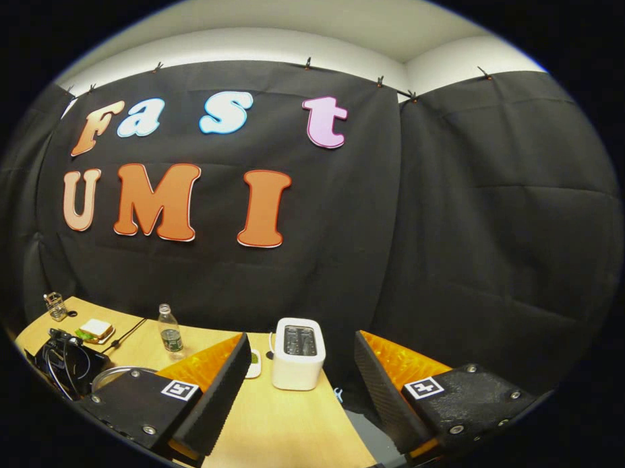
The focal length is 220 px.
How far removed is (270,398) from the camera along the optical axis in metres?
0.381

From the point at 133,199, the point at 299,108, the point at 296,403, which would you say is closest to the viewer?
the point at 296,403

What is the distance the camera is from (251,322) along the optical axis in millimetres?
780

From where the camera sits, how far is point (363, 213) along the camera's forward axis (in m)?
0.834

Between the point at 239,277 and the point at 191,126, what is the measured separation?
70.9 centimetres

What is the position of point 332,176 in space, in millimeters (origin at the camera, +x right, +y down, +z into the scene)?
(78, -254, 818)

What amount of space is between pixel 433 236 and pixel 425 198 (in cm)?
17.7

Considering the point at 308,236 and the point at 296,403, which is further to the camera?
the point at 308,236

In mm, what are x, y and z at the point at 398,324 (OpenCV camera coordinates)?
(343, 399, 732)

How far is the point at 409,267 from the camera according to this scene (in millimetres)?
769

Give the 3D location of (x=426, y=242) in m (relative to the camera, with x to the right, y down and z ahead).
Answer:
(0.423, 0.033, 0.725)

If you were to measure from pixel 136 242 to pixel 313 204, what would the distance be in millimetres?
722

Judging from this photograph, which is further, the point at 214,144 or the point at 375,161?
the point at 375,161

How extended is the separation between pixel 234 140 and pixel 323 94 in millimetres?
448

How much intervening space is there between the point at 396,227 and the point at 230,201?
0.672 metres

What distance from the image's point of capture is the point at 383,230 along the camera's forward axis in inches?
33.40

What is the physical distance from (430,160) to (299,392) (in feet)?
3.351

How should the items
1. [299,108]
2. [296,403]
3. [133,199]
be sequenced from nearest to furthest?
[296,403] → [133,199] → [299,108]

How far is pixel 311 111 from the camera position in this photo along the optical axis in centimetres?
74.7

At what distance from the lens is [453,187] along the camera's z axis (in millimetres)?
650

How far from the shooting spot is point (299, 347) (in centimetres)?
44.8

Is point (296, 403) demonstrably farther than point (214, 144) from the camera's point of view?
No

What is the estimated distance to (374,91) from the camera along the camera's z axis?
0.829 m
